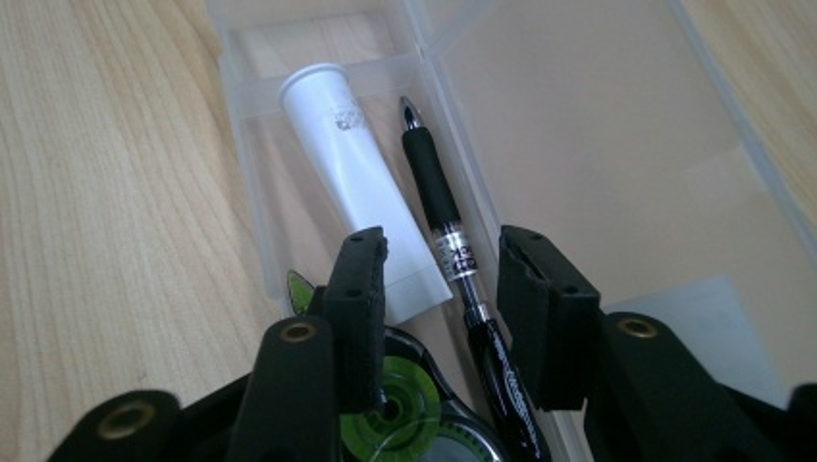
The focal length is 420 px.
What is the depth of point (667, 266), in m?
0.16
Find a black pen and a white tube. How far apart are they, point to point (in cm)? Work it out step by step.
Black pen: pixel (515, 422), depth ~ 12.7 cm
White tube: pixel (318, 102), depth ~ 14.1 cm
Difference across the image ~ 11.9 cm
Depth difference = 14.1 - 12.7 = 1.4 cm
Distance = sqrt(difference across the image**2 + depth difference**2) = sqrt(11.9**2 + 1.4**2) = 12.0 cm
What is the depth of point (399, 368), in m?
0.13
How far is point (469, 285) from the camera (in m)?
0.14
